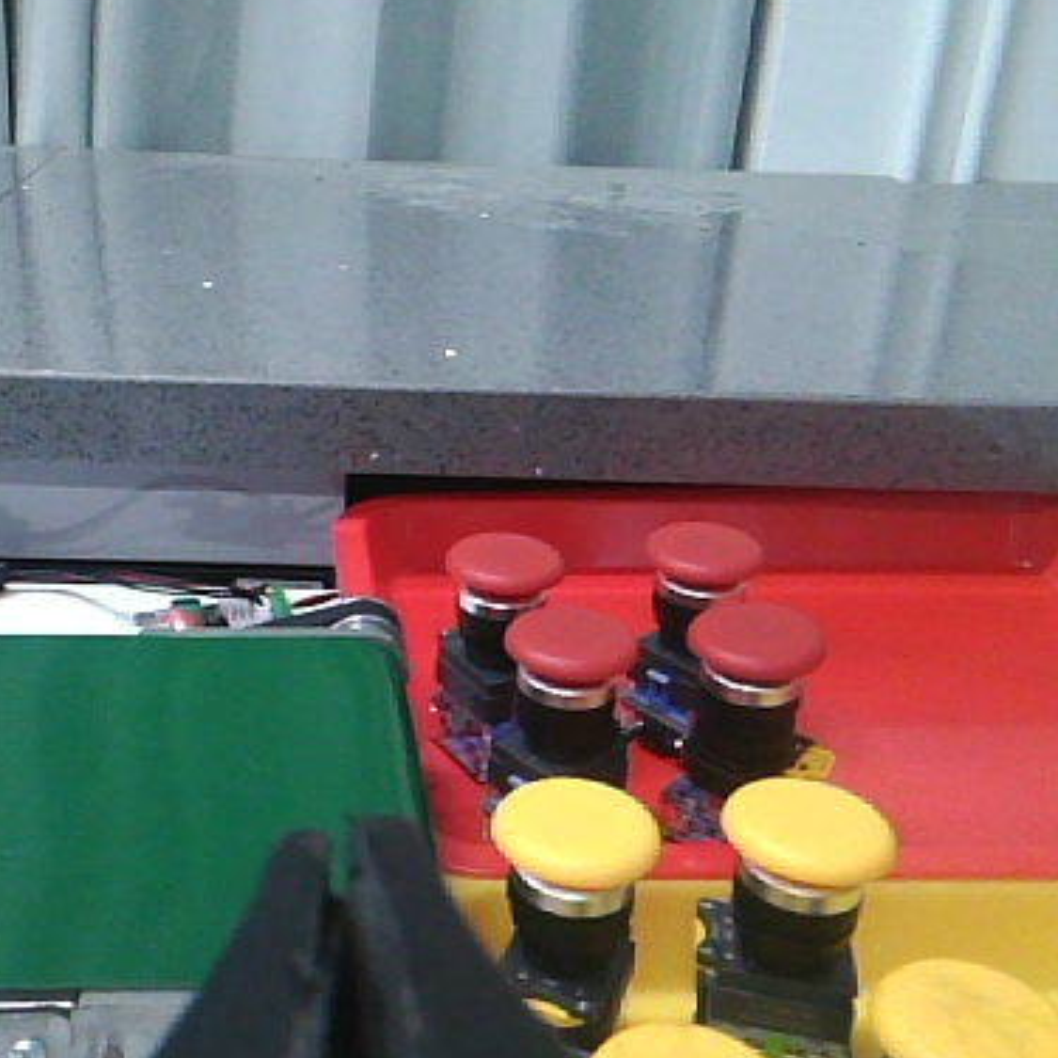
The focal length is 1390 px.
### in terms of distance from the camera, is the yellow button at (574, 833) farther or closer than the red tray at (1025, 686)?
closer

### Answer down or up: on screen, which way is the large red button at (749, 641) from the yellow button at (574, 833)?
up

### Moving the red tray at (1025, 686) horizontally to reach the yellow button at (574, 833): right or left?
left

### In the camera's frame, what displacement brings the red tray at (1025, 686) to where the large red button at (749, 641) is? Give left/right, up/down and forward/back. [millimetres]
left 142, up 25, back 130

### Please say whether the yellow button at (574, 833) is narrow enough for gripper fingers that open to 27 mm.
no

